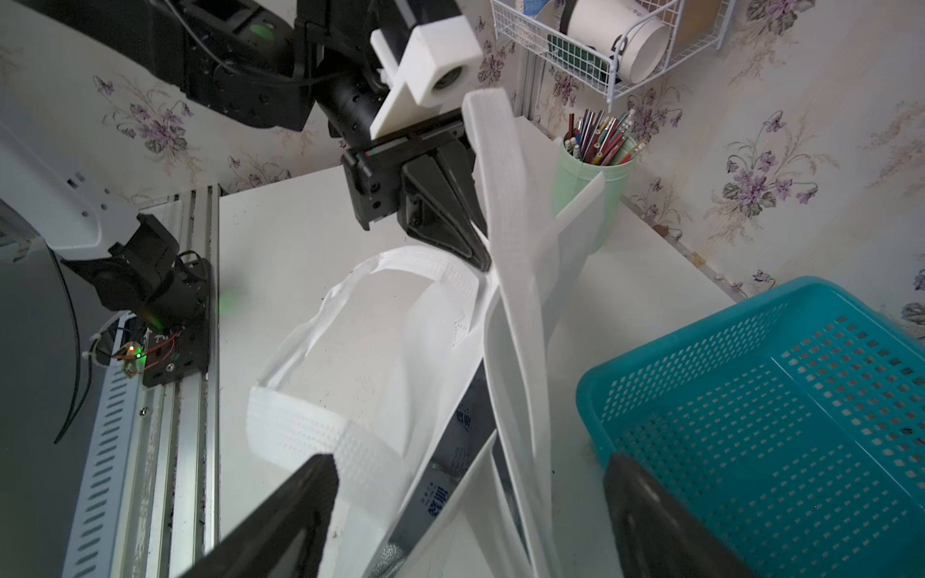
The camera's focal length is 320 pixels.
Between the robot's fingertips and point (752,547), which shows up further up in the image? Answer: The robot's fingertips
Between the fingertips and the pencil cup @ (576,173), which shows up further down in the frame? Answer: The fingertips
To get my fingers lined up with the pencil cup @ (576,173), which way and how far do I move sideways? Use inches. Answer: Right: 5.7 in
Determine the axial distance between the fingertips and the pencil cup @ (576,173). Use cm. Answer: About 39.3 cm
